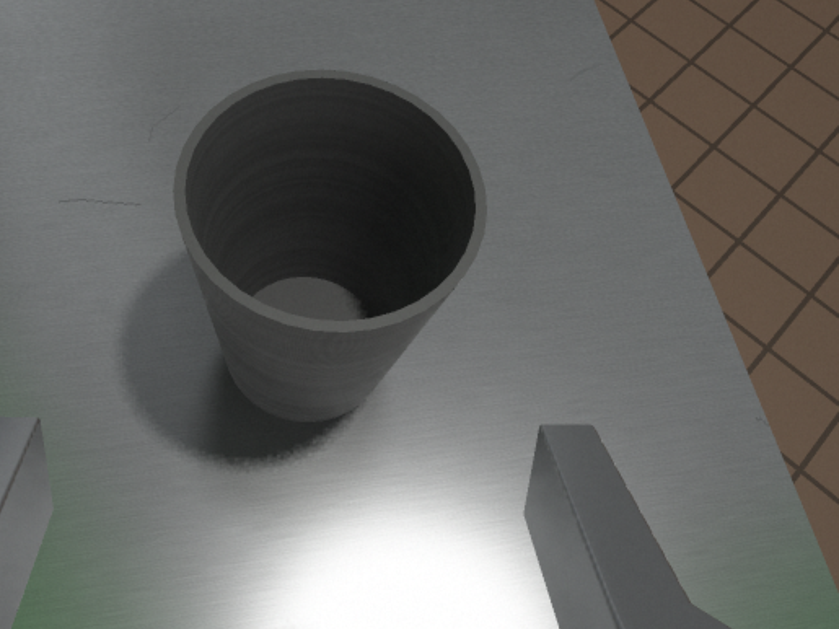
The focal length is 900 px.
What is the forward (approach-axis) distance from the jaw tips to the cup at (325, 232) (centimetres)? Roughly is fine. 16 cm along the approach axis.
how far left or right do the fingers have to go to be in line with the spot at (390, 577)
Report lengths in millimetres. From here, 29 mm to the right.
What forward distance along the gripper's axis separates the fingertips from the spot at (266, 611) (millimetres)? 79 mm along the approach axis.
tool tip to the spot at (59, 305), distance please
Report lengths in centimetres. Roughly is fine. It measures 19 cm.
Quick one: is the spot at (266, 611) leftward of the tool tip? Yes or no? Yes.
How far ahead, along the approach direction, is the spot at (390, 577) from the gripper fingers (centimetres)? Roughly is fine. Roughly 9 cm ahead of the tips.
